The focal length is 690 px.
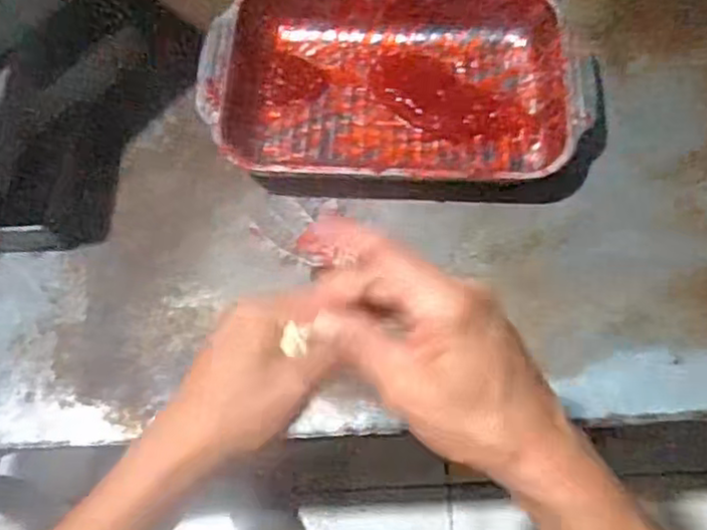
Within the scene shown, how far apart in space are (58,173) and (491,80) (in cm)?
51.5

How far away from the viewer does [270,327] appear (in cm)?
37.6

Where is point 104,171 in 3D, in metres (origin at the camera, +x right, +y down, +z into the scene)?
(-0.283, -0.108, 0.789)

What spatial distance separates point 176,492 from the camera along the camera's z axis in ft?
1.13

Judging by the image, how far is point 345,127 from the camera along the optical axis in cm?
81.8

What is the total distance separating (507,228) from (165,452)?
52.4cm

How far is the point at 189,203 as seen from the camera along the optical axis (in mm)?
764

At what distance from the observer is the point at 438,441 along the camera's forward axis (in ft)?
1.06

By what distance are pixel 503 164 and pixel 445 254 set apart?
5.07 inches

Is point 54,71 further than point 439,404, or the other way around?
point 54,71

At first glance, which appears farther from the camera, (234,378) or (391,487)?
(391,487)

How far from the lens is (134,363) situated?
0.72 m

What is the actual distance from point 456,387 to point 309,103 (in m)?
0.57

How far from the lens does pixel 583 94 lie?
2.403 ft

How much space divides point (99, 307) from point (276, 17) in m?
0.41

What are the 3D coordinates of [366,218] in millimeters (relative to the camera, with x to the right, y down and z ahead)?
(15, -53, 779)

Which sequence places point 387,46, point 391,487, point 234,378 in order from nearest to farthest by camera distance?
point 234,378 → point 387,46 → point 391,487

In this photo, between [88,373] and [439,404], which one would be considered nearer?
[439,404]

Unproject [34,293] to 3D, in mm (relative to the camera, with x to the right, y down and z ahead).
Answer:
(-342, 30, 745)

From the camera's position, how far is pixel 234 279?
0.77 meters

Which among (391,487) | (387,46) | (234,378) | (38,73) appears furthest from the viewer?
(391,487)

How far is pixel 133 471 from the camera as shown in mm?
345

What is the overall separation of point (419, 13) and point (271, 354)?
0.62m
